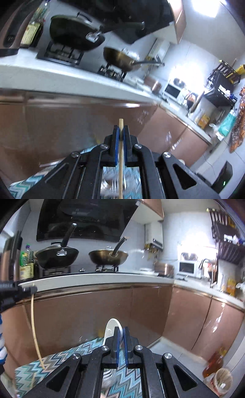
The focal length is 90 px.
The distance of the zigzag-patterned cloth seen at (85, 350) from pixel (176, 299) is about 93.2 cm.
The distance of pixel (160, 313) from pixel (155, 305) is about 16.1 cm.
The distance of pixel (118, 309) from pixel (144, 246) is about 119.3 cm.
